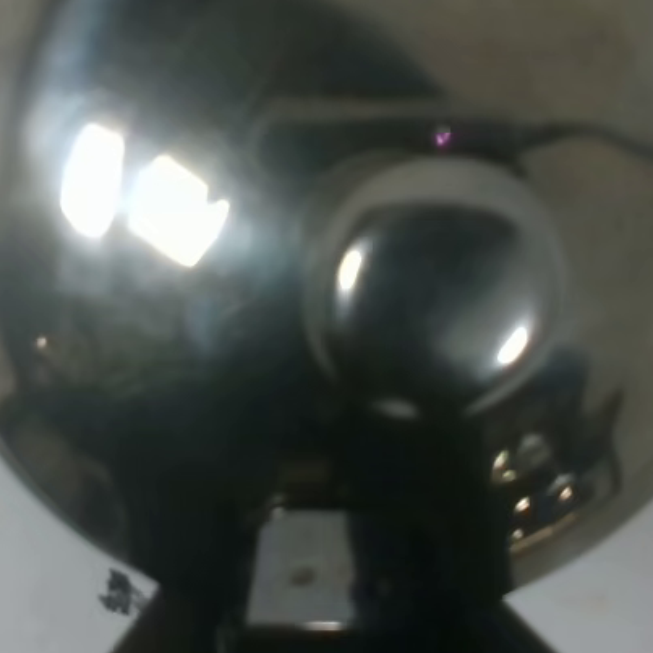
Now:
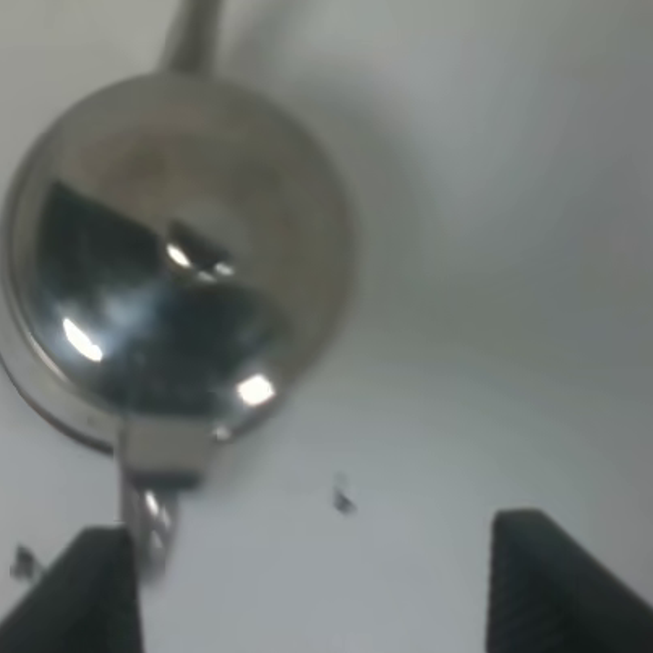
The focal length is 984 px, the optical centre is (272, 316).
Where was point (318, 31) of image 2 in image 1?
out of view
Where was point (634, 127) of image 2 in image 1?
out of view
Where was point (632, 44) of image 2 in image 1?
out of view
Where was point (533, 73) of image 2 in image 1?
out of view
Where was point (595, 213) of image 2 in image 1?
out of view
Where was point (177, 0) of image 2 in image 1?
out of view
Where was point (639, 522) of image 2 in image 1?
out of view
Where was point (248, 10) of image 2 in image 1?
out of view
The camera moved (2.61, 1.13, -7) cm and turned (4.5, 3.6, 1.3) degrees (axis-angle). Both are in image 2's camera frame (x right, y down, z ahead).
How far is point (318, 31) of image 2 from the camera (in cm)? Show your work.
Same point in image 1: out of view, so can't triangulate
Depth by eye ≈ 31.5 cm
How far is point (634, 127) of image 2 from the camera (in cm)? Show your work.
Same point in image 1: out of view, so can't triangulate
Depth by eye ≈ 33.4 cm
